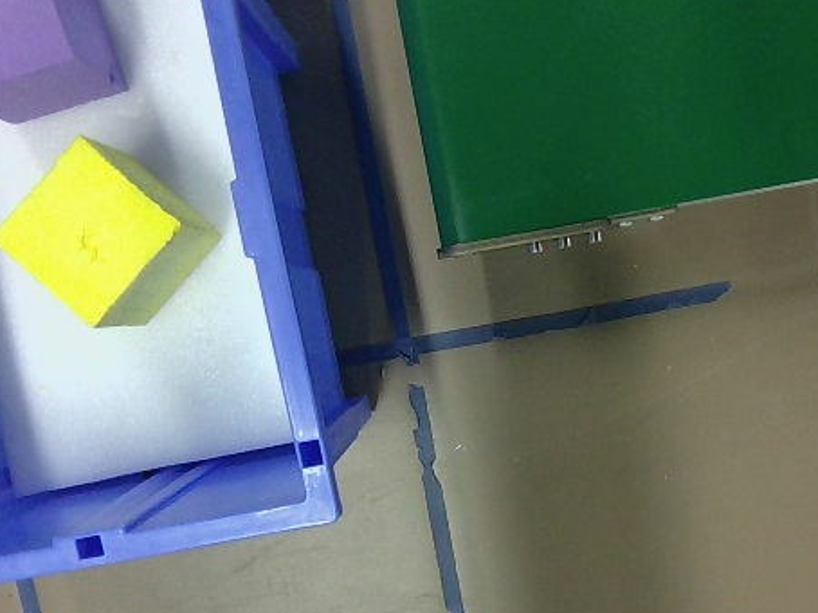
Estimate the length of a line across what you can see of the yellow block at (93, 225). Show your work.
Actual size ~ 7.7 cm
Endpoints: (41, 180), (172, 293)
Size in the image = sqrt((172 - 41)**2 + (293 - 180)**2) = 173 px
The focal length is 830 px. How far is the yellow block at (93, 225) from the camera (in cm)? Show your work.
Depth = focal length * actual size / size in the image = 830 * 7.7 / 173 = 36.9 cm
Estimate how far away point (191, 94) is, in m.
0.419
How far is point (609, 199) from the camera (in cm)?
38.9
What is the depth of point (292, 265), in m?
0.396
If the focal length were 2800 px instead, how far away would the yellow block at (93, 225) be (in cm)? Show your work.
Depth = focal length * actual size / size in the image = 2800 * 7.7 / 173 = 124.6 cm
